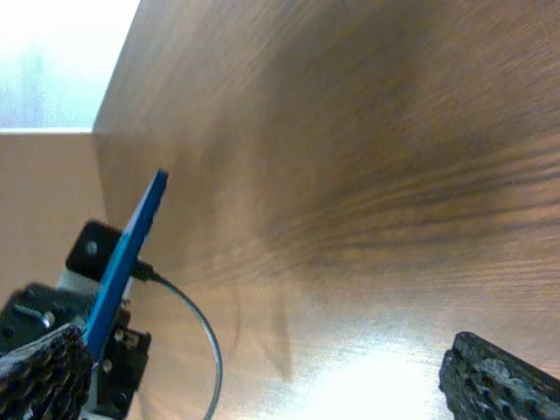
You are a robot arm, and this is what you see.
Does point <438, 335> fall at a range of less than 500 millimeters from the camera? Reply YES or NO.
YES
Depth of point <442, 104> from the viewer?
199 millimeters
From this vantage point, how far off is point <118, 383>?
256 millimeters
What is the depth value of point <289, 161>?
307 millimeters
